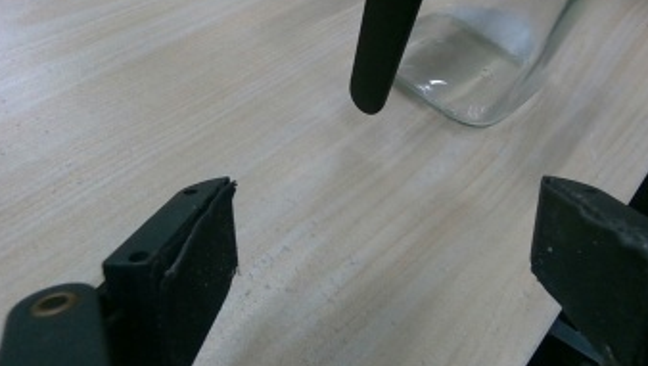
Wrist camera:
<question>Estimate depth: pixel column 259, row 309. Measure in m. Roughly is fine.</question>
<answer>0.13 meters</answer>
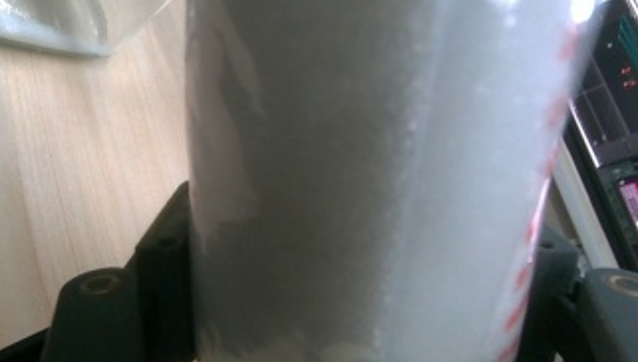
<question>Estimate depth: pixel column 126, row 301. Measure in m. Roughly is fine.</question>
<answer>0.06 meters</answer>
